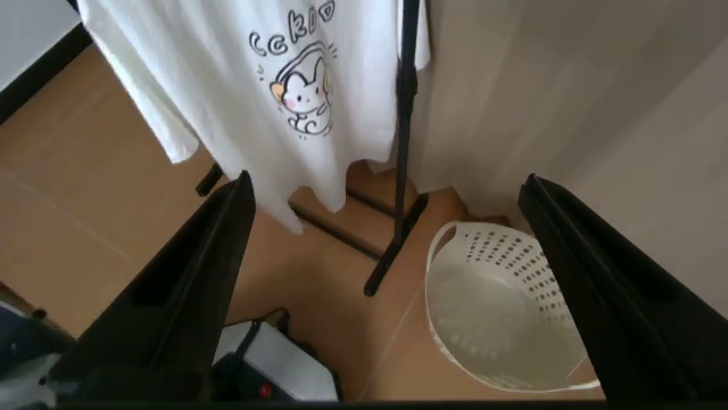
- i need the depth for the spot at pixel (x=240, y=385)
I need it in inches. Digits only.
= 34.1
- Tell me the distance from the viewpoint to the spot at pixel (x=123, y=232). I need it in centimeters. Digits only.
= 129.4
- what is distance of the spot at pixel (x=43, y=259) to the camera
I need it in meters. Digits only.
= 1.262
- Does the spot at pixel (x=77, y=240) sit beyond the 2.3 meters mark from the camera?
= No.
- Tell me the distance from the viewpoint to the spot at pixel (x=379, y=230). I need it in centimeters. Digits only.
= 122.4
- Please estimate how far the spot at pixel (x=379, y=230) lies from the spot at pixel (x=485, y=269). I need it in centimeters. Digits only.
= 35.4
